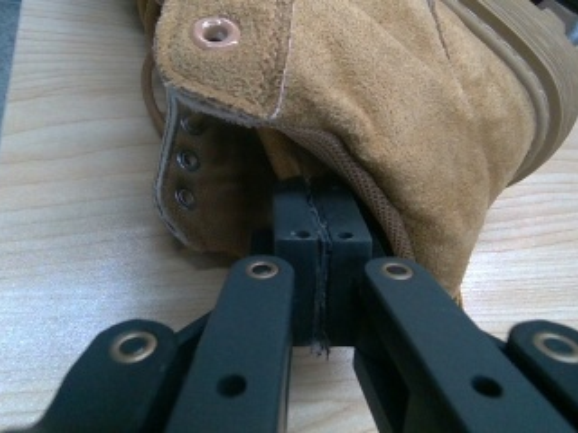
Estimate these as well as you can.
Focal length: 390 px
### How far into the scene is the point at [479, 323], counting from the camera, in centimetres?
It's about 17.9 centimetres away.

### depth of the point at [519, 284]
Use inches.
7.9 inches or so.

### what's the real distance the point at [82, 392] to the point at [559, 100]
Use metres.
Best guess: 0.168 metres.

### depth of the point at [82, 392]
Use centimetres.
About 5.1 centimetres.

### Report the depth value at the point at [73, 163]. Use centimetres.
I'd say 15.1 centimetres.

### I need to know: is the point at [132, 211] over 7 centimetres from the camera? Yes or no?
Yes

